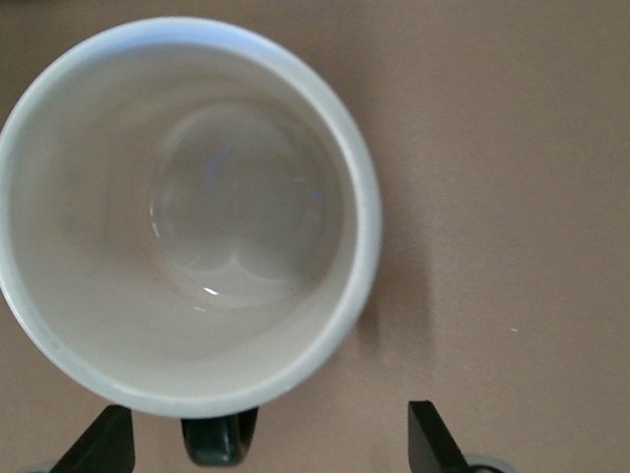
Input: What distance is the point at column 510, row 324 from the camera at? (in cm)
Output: 20.2
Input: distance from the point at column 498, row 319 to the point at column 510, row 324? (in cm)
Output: 0.6
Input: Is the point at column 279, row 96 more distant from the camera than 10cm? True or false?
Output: True
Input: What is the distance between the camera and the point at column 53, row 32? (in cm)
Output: 19.1
